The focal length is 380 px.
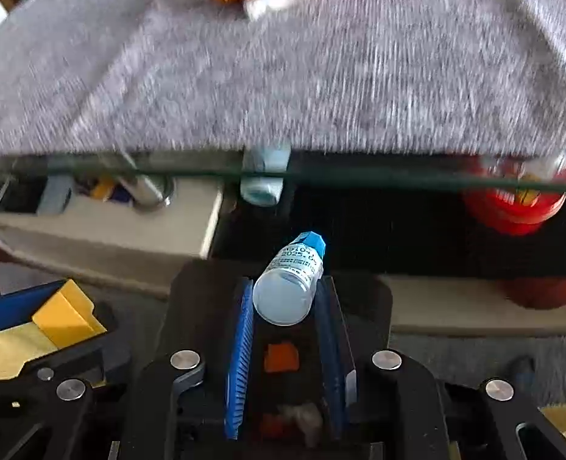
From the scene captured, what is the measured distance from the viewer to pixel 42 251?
22.28 inches

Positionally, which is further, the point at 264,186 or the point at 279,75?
the point at 264,186

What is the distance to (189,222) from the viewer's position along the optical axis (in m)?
0.368

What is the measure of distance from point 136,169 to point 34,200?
333 mm

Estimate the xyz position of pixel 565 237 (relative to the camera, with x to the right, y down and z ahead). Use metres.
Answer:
(0.268, 0.014, 0.282)

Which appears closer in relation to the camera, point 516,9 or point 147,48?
point 516,9

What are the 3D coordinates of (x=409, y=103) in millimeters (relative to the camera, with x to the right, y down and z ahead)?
(61, -60, 165)

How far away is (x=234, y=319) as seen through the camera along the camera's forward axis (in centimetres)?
9.3

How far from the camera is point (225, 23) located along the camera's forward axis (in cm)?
23.9

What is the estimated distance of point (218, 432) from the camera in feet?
0.211

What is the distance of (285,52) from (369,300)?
0.191 meters

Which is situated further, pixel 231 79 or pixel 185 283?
pixel 185 283

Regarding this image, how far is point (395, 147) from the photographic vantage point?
15.6cm

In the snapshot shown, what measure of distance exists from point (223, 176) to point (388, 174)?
79mm

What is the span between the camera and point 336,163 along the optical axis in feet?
0.538

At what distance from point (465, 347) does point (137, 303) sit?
50.6cm

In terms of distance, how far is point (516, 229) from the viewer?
0.286m
